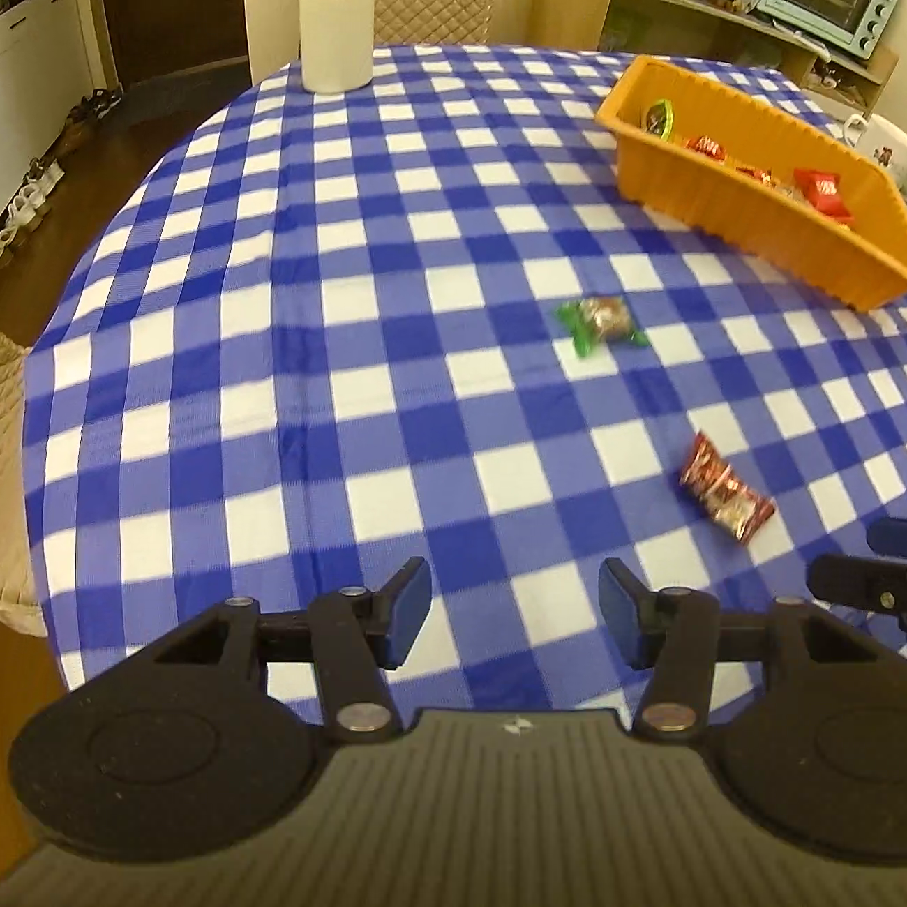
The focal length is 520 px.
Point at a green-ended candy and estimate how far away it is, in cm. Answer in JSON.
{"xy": [600, 321], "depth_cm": 25.8}
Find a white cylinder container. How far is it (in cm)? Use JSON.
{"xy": [335, 42], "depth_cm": 33.5}
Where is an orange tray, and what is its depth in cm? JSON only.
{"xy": [753, 208], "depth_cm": 29.7}
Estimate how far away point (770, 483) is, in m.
0.24
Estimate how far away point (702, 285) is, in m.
0.30
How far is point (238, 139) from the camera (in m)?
0.33
